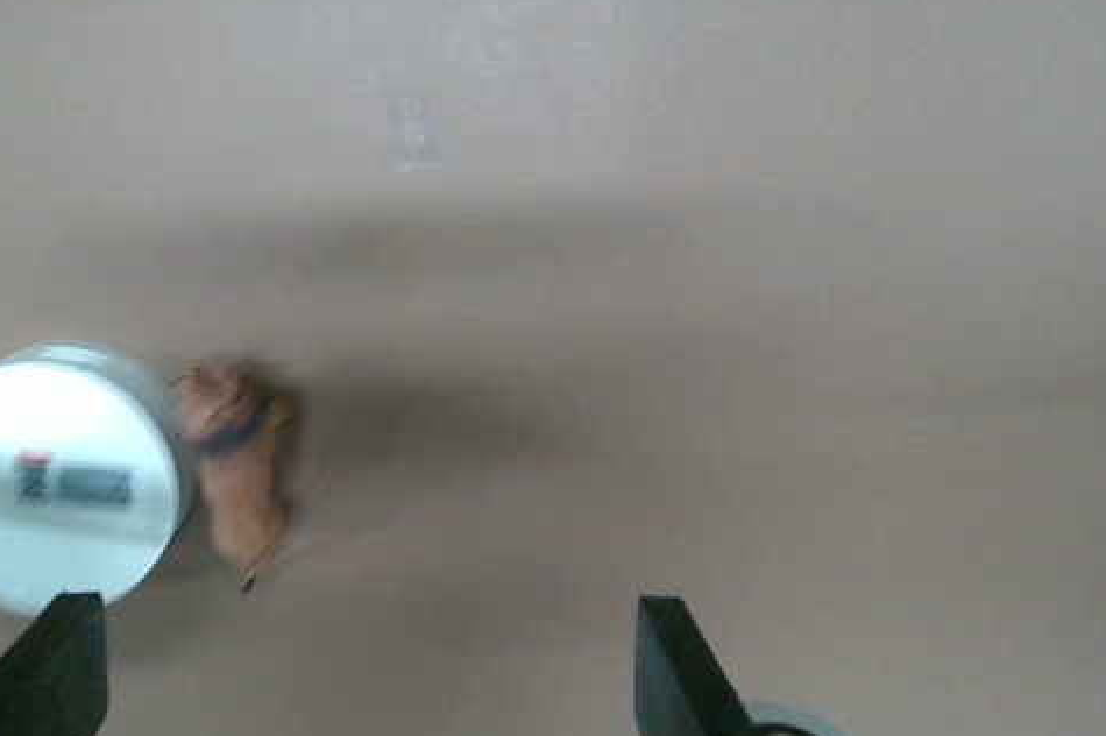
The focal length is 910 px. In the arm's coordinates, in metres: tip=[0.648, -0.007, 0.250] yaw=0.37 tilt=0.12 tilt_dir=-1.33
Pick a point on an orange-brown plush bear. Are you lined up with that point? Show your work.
Orange-brown plush bear: pixel (229, 418)
Spot straight below the gripper: (416, 296)
Error right in the image ~ -0.074 m
Error up in the image ~ -0.033 m
Image right, in the arm's axes = (cos(yaw), sin(yaw)) = (cos(0.37), sin(0.37)) = (0.932, 0.362)
Image up, in the arm's axes = (-sin(yaw), cos(yaw)) = (-0.362, 0.932)
Move = error right * image right + error up * image up = -0.074 * (0.932, 0.362) + (-0.033) * (-0.362, 0.932) = (-0.057, -0.058) m
Goal = tip + move = (0.648, -0.007) + (-0.057, -0.058) = (0.591, -0.065) m
Length of the move = sqrt((-0.057)**2 + (-0.058)**2) = 0.081 m
Lined up (within 0.02 m)? 0.081 >= 0.02, so no
